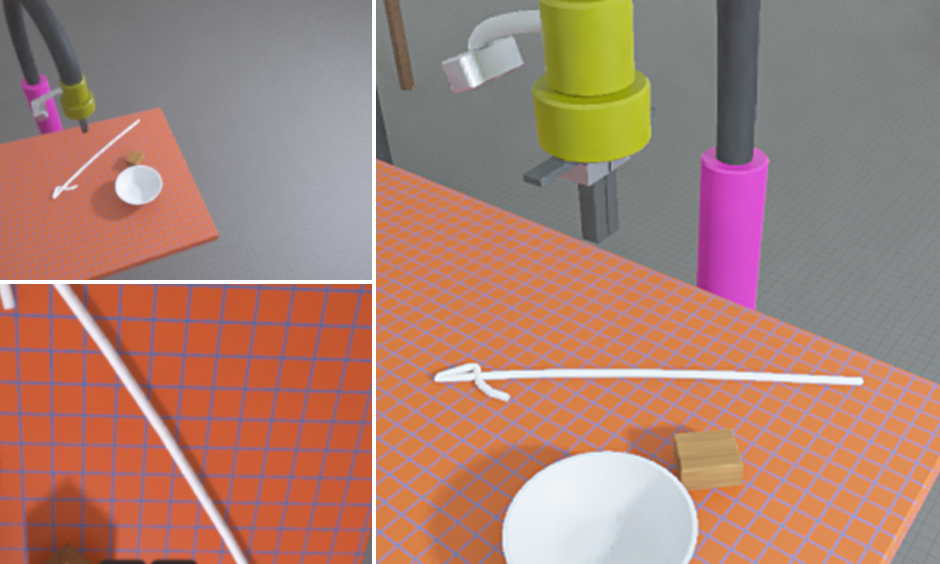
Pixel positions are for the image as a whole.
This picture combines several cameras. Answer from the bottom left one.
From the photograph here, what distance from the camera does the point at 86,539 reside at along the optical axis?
301 mm

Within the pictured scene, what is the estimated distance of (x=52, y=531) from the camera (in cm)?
29.4

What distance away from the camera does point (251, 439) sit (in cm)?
29.7

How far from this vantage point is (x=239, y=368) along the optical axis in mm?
280

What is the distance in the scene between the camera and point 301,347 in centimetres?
28.3

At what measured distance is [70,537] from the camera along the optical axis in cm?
29.8

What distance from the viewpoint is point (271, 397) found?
0.29m

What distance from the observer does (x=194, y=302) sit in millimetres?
263
